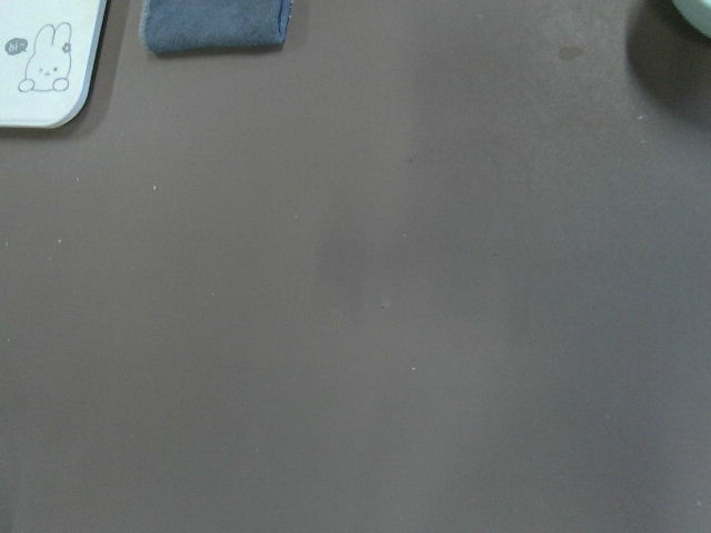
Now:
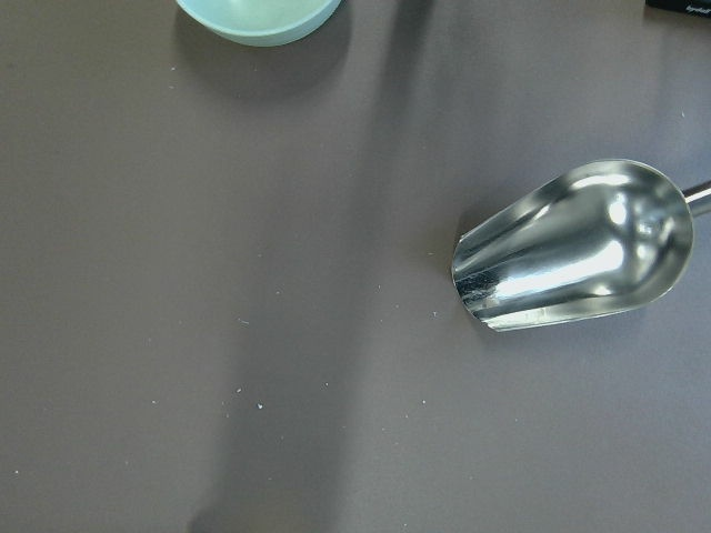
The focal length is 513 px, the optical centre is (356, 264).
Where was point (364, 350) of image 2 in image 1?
out of view
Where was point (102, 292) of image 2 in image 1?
[606, 438]
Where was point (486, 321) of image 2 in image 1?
out of view
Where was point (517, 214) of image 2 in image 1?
out of view
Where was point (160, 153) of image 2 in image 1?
[650, 233]
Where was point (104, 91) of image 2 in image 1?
[546, 167]
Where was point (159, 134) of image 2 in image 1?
[642, 208]
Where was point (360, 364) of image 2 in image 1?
out of view
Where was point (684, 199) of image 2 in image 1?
out of view
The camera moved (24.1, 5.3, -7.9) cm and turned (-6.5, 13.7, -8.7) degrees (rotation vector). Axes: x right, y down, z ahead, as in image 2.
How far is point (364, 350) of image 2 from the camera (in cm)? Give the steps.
Same point in image 1: out of view, so can't triangulate
Depth ~ 36.8 cm
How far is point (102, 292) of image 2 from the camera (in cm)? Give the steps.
Same point in image 1: (606, 438)
Lens distortion: small
Corrected for the turn = (606, 438) rotated by (6.5, -13.7, 8.7) degrees = (441, 388)
Disparity in x = 441 - 102 = 339 px
Pixels from centre = 441 - 356 = 85 px
Depth = (focal length * move right - pixels from centre * move ahead) / disparity = (513 * 24.1 - 85 * (-7.9)) / 339 = (12363.3 - (-671.5)) / 339 = 13034.8 / 339 = 38.5 cm
